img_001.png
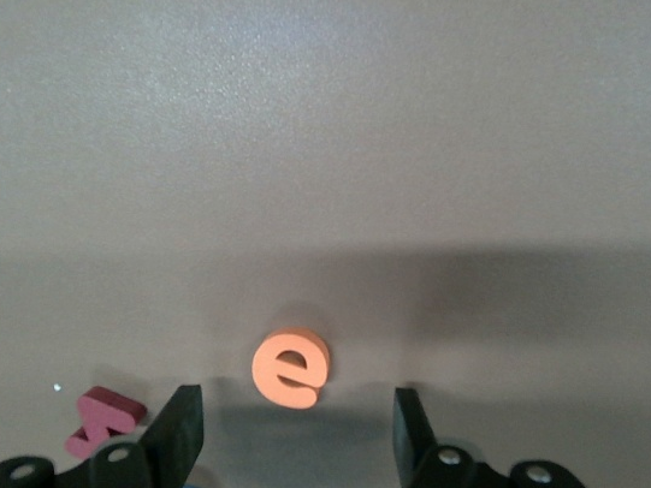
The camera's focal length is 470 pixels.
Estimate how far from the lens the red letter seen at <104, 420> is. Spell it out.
Sixteen centimetres.

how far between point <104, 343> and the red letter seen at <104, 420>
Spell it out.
Three centimetres.

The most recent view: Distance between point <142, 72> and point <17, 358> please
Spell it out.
Eleven centimetres.

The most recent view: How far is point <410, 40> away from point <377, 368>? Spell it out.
Eleven centimetres.

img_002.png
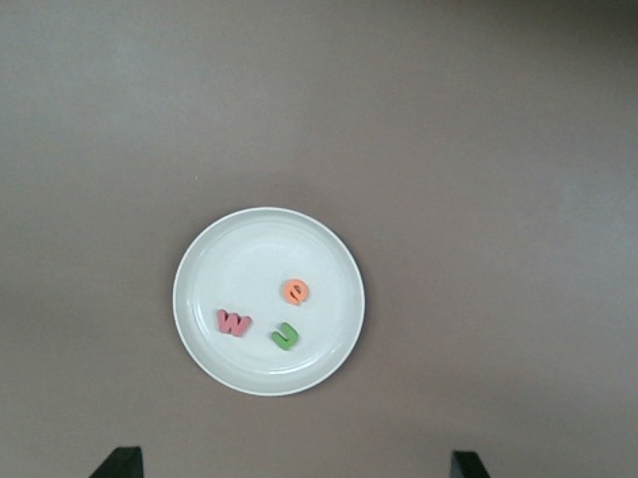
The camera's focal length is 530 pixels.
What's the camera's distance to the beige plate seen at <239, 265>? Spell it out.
Fifty-six centimetres.

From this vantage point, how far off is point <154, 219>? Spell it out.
Fifty-seven centimetres.

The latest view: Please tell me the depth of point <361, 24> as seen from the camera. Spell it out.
Fifty-five centimetres.

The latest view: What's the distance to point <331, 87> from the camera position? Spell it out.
Fifty-five centimetres.

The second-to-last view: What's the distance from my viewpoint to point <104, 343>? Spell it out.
Seventeen centimetres.

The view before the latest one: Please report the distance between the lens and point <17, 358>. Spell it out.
Seventeen centimetres.

